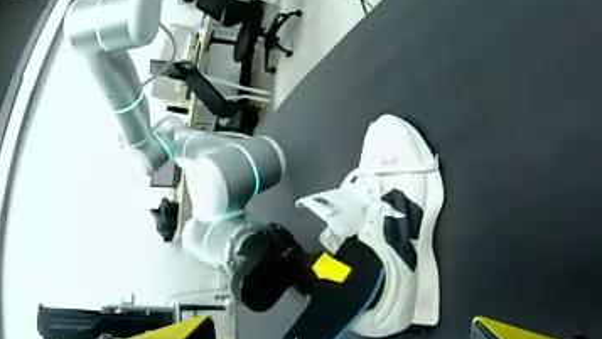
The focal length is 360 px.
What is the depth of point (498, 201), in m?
0.36
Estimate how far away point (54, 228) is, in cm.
244.9
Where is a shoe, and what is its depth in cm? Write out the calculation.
Location: (387, 204)
Opposite edges: (359, 164), (429, 327)
Apparent size = √((429 - 359)² + (327 - 164)²) = 177 px
Physical size ≈ 22.1 cm
Distance = focal length × physical size / apparent size = 360 × 22.1 / 177 = 44.9 cm
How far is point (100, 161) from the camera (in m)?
2.84
